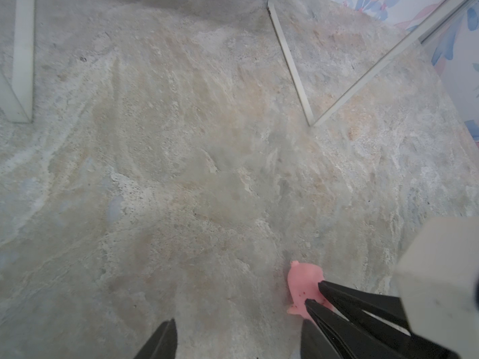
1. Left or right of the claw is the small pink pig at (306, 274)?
Right.
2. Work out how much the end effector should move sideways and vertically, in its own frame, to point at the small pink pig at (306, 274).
59 mm to the right / 52 mm down.
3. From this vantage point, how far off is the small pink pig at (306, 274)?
About 195 mm.
